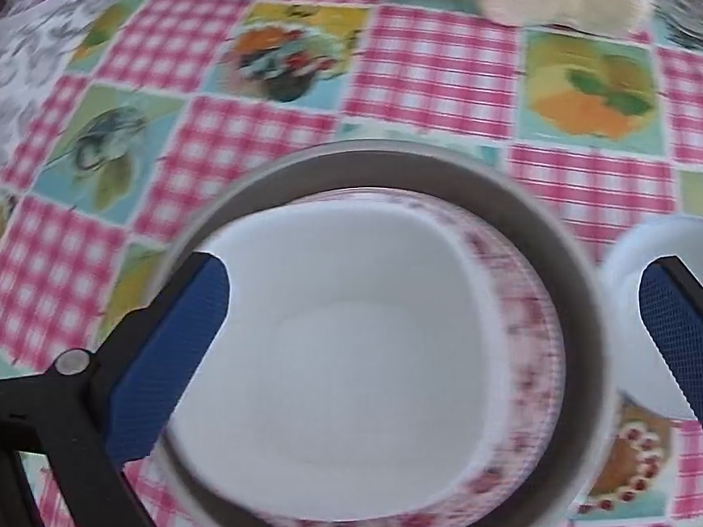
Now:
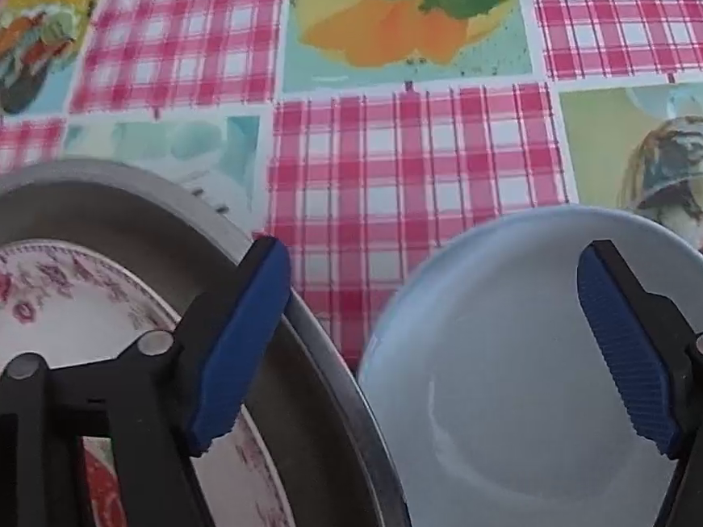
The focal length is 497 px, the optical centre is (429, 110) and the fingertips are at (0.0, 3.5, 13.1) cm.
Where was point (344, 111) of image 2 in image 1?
[556, 157]
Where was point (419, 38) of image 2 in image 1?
[601, 122]
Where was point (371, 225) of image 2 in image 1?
[570, 224]
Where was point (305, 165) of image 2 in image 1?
[530, 183]
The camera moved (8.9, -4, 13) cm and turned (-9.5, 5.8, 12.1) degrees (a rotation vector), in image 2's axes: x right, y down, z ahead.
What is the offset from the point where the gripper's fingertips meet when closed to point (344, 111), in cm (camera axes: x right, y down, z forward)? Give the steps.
Match in image 1: (556, 157)
Lens distortion: small
With the camera's turn undone = (556, 157) rotated by (9.5, -5.8, -12.1) degrees = (502, 53)
Parallax in x = 502 - 344 = 158 px
Pixels from centre = 502 - 429 = 73 px
Depth = (focal length * move right - pixels from centre * move ahead) / parallax = (497 * 8.9 - 73 * 13) / 158 = (4423.3 - 949) / 158 = 3474.3 / 158 = 22.0 cm
Right of the camera = (x - centre x) * depth / focal length = (344 - 429) * 22.0 / 497 = -3.8 cm
Down from the camera = (y - centre y) * depth / focal length = (111 - 110) * 22.0 / 497 = 0.0 cm
Offset = (right, down, depth) - fingertips = (-3.8, 0.0, 22.0) - (0.0, 3.5, 13.1) = (-3.8, -3.5, 8.9) cm
Between the fingers? no
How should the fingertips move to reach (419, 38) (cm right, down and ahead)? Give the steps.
Match in image 1: (601, 122)
Lens distortion: too large to triangulate
Estimated depth ~ 22.8 cm
Right of the camera = (x - centre x) * depth / focal length = (419 - 429) * 22.8 / 497 = -0.5 cm
Down from the camera = (y - centre y) * depth / focal length = (38 - 110) * 22.8 / 497 = -3.3 cm
Offset = (right, down, depth) - fingertips = (-0.5, -3.3, 22.8) - (0.0, 3.5, 13.1) = (-0.5, -6.8, 9.7) cm
Between the fingers? no
